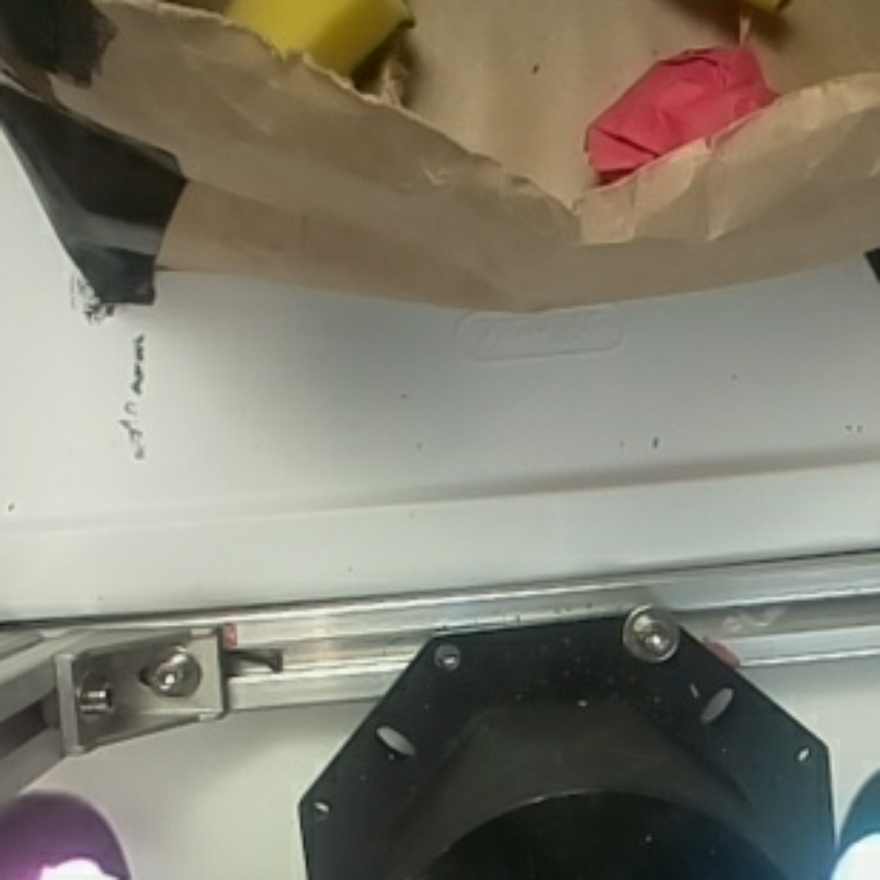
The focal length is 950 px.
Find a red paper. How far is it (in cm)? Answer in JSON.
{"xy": [690, 95], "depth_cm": 23.9}
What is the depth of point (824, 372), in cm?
28.3
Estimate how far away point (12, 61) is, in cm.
15.5
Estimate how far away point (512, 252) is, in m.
0.165
